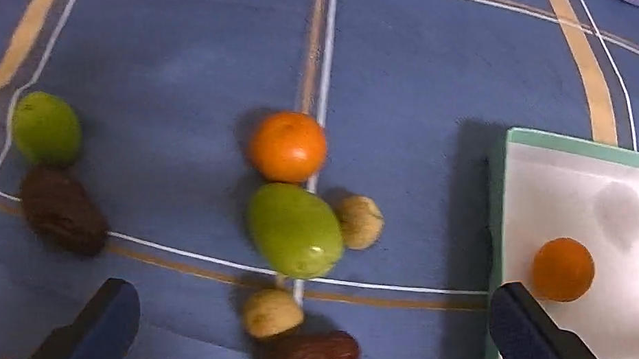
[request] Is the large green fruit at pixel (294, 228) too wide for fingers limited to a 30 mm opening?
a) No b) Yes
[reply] b) Yes
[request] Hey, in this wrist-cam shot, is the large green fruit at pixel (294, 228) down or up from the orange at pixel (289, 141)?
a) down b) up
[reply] a) down
